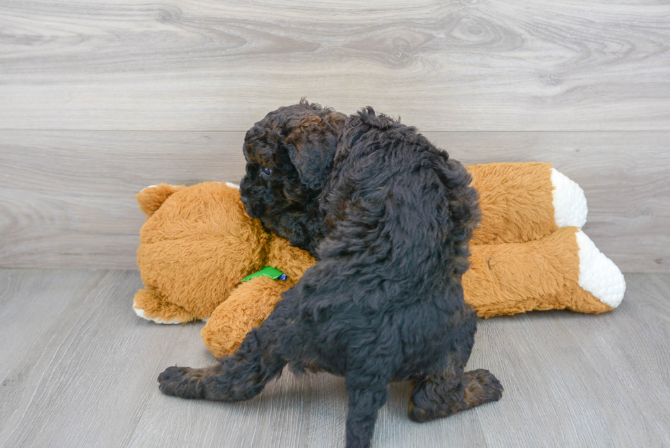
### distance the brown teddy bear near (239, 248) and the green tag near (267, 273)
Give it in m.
around 0.037 m

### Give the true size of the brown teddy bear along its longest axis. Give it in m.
around 0.444 m

